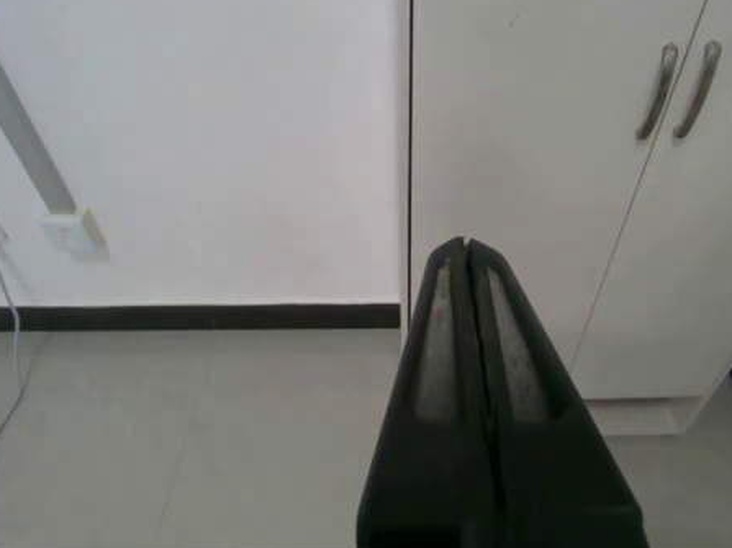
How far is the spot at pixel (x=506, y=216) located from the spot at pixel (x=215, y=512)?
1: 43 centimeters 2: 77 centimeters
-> 2
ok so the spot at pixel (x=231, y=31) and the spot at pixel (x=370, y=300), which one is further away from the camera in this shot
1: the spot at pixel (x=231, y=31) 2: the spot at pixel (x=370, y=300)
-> 2
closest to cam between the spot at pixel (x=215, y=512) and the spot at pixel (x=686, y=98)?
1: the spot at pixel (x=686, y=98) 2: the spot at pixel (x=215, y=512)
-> 1
